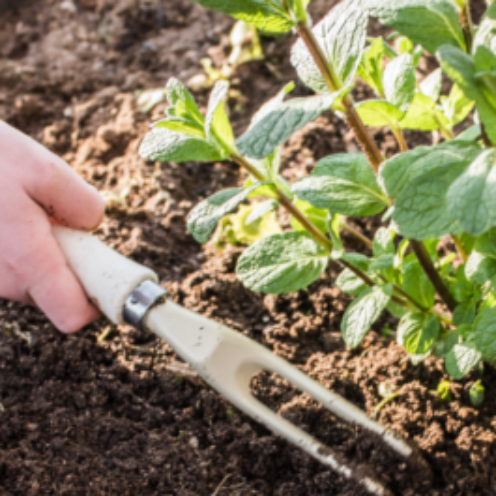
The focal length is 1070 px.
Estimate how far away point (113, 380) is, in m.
0.596
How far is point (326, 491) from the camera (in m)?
0.555
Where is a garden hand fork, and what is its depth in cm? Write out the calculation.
Location: (210, 349)
Opposite edges: (53, 233), (390, 495)
Span in the image = √((390 − 53)² + (495 − 233)²) = 427 px
Physical span ≈ 21.2 cm
Depth = focal length × physical span / span in the image = 1070 × 21.2 / 427 = 53.1 cm
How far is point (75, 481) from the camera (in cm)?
55.1
